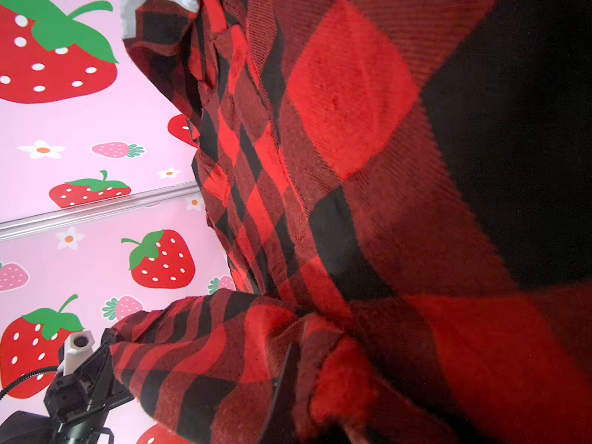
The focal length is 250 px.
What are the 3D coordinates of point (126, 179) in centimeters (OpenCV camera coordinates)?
(-45.8, -10.9, 69.0)

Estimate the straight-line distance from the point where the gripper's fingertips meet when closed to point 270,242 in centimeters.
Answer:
11.9

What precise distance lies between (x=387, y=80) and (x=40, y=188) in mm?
827

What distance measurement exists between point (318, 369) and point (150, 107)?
1.825ft

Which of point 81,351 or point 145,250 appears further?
point 145,250

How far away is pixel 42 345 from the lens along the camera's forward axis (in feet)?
2.174

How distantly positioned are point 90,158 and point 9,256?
387mm

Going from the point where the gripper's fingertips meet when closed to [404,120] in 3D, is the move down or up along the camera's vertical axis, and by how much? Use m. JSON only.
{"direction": "up", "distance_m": 0.071}

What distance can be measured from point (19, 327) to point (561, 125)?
1.000 metres

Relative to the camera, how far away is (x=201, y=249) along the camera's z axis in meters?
0.818

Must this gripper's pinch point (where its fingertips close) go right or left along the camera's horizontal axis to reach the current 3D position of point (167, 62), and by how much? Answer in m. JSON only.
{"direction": "left", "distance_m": 0.147}

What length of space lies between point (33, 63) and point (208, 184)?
29.6 centimetres

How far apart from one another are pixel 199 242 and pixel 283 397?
814mm

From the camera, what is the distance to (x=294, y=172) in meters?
0.110

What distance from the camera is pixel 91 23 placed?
32.2 cm

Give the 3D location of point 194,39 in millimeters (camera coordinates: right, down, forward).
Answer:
(-101, -170, 248)

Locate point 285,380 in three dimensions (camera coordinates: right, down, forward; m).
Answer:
(-0.003, 0.043, 0.074)

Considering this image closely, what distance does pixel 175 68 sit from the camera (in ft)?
0.970

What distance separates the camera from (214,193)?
32.2 centimetres

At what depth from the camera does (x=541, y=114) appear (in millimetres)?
41

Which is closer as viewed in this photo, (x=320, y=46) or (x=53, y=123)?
(x=320, y=46)

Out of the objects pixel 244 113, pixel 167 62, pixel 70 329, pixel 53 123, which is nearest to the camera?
pixel 244 113

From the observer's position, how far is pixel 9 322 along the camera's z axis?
656 mm

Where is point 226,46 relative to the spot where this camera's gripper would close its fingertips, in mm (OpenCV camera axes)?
(-52, -165, 81)

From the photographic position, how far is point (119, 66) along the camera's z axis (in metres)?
0.389

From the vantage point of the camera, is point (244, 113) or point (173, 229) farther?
point (173, 229)

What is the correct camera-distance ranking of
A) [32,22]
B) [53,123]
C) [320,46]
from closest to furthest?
[320,46] → [32,22] → [53,123]
